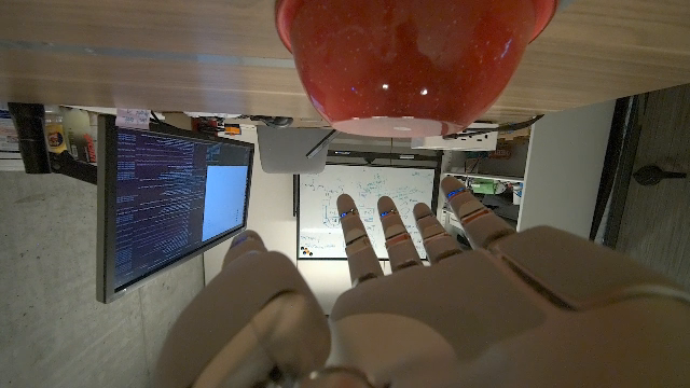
depth from camera for the bowl at <415, 59>
Use centimeters. Digits only.
Answer:
11
How far does the camera sit from the spot at <469, 72>, in centimeters? Digits only.
Answer:
11
what is distance of the spot at <163, 57> to the camera
Use centimeters. Digits only.
Answer:
21
Depth of the spot at <465, 82> from the viewer, in centimeters? Digits only.
Answer:
11
Quick sanity check: the spot at <619, 197> more than 200cm out from the camera?
Answer:
no
